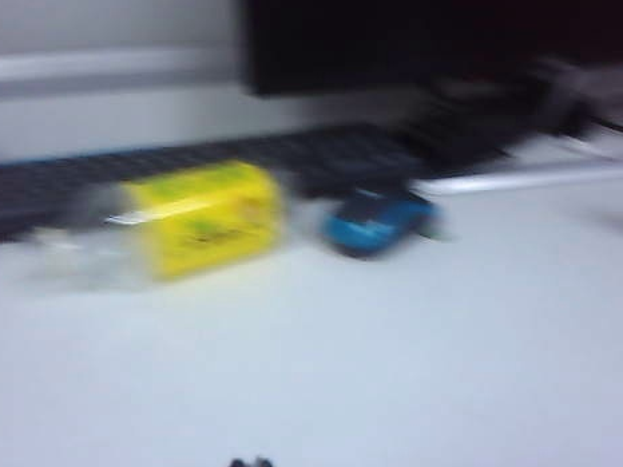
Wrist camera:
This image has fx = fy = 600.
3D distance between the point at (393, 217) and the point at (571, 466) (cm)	19.8
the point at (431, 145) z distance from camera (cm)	54.5
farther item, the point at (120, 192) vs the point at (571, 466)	point at (120, 192)
